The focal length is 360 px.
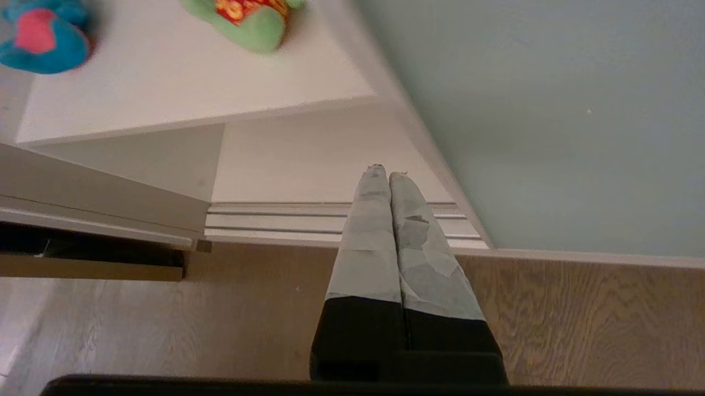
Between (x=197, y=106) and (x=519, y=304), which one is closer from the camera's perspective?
(x=197, y=106)

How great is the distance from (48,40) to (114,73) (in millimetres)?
105

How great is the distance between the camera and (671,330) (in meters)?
0.64

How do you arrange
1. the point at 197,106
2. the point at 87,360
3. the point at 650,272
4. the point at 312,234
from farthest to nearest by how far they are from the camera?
the point at 87,360 → the point at 312,234 → the point at 650,272 → the point at 197,106

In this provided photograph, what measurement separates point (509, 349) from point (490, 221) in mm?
408

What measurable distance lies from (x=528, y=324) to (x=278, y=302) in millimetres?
608

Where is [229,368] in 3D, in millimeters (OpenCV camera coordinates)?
(-343, 463, 967)

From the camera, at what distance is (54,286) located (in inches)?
53.11

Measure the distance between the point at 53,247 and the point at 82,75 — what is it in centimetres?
51.6

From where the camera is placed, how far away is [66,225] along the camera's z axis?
2.532 feet

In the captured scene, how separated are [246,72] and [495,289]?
647 millimetres

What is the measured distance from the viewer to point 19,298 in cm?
142.6

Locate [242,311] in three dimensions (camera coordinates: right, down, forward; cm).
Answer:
(-31.8, 31.3, 99.7)

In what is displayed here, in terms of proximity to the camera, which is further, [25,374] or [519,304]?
[25,374]

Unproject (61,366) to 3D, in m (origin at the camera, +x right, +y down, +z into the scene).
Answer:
(-1.027, 0.583, 1.231)

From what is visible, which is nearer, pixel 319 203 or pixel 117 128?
pixel 117 128

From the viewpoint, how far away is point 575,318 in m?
0.70

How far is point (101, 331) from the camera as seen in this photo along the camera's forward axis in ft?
3.92

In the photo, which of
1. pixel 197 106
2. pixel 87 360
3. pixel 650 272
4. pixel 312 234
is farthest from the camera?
pixel 87 360

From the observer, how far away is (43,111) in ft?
1.98

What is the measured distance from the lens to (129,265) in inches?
37.17

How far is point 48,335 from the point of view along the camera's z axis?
4.266 feet

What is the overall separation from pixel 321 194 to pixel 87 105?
49.9cm
